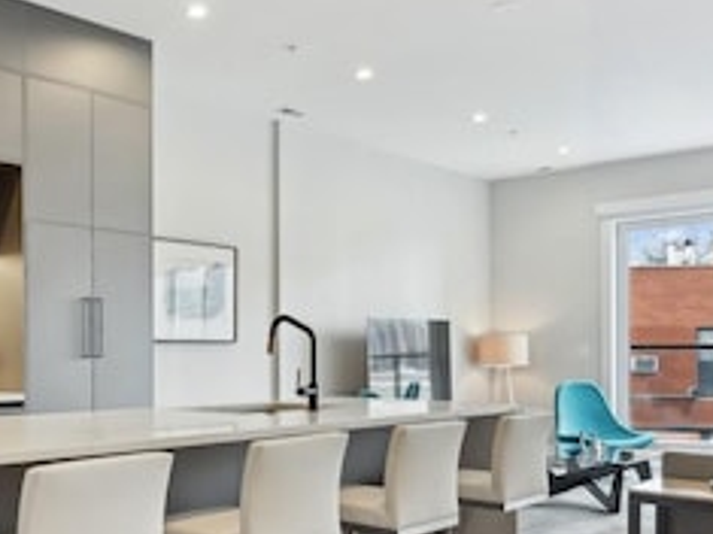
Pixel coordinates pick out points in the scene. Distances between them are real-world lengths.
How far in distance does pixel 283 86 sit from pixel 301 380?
219cm

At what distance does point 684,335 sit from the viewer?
962 cm

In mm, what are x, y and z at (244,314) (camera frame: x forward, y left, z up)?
(6894, 840, -345)

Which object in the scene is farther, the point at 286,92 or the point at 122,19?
the point at 286,92

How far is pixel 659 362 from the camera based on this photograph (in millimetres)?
9699

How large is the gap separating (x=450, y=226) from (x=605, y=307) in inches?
63.5

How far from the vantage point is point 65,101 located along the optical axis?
495 centimetres

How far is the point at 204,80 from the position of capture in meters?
6.36

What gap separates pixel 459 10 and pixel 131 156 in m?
1.89

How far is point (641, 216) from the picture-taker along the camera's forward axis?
9.71 m

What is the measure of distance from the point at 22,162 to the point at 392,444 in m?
2.63

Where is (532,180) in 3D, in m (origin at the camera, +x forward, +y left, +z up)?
(10.28, -1.62, 0.80)

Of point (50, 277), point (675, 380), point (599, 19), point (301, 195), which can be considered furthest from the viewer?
point (675, 380)

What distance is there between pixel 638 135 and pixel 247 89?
3.61 m

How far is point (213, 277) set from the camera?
6638 mm

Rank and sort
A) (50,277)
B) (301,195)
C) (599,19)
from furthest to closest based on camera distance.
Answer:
(301,195), (599,19), (50,277)

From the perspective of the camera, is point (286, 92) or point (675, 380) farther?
point (675, 380)

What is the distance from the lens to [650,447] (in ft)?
27.9

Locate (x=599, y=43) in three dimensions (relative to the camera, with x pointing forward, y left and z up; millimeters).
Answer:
(6191, -1306, 1248)

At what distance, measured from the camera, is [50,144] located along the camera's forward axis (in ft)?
15.9

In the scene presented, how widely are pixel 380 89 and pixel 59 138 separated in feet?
8.59

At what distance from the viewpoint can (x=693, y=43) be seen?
6306 mm
